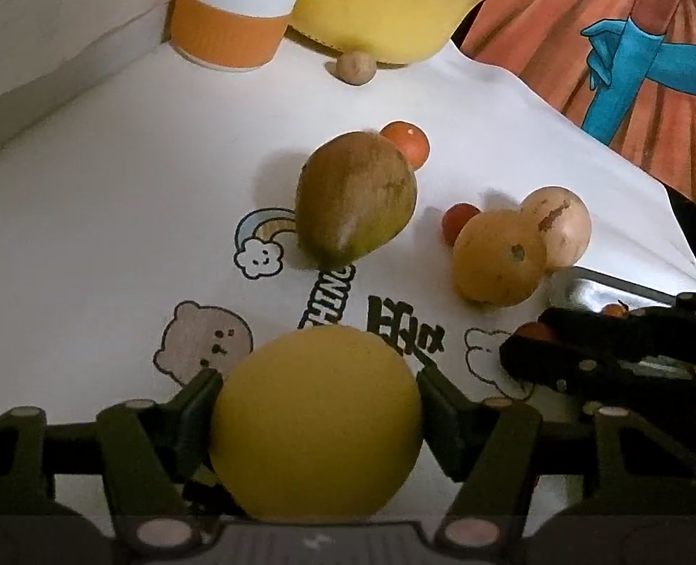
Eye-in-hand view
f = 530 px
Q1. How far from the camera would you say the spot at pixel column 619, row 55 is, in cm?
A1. About 69.5 centimeters from the camera.

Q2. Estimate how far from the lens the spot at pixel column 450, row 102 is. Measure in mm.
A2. The camera is 424 millimeters from the spot at pixel column 450, row 102.

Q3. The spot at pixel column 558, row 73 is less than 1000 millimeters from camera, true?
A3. yes

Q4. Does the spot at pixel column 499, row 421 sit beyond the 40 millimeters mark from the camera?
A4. yes

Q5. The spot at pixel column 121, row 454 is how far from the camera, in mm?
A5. 80 millimeters, roughly.

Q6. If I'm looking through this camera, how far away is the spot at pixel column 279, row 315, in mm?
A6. Looks like 203 millimeters.

